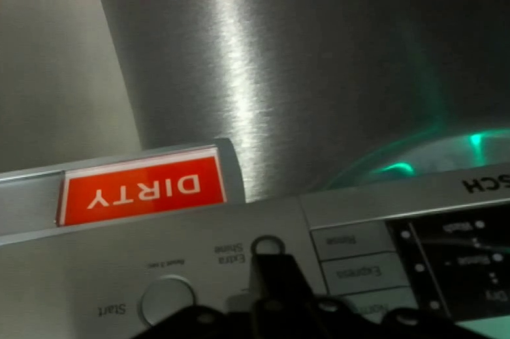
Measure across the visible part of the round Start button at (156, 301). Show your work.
Actual size ≈ 2.3 cm
Edge pixels: (137, 311), (190, 284)
Size in the image = √((190 − 137)² + (311 − 284)²) = 59 px
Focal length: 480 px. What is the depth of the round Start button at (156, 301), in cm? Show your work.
Distance = focal length × actual size / size in the image = 480 × 2.3 / 59 = 18.7 cm
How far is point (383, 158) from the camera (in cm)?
23.6
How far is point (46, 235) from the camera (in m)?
0.213
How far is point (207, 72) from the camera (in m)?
0.312
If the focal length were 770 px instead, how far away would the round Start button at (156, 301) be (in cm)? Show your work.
Distance = focal length × actual size / size in the image = 770 × 2.3 / 59 = 30.0 cm
